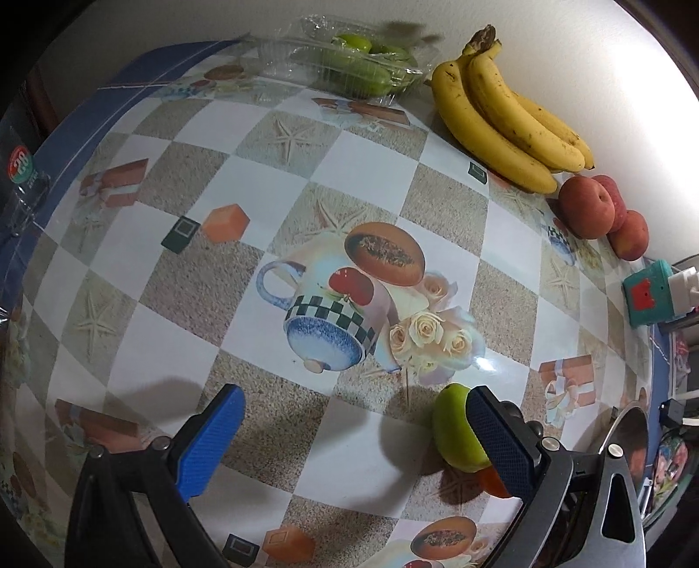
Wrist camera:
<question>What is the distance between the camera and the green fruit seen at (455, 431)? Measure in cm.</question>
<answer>11.7 centimeters.</answer>
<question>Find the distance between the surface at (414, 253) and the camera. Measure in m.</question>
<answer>0.168 meters.</answer>
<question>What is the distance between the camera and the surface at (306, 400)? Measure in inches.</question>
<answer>5.3 inches.</answer>
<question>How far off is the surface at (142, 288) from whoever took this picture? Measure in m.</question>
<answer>0.130 meters.</answer>
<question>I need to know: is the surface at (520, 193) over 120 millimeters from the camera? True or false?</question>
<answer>True.</answer>
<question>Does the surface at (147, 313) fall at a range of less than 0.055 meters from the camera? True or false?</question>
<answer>False.</answer>
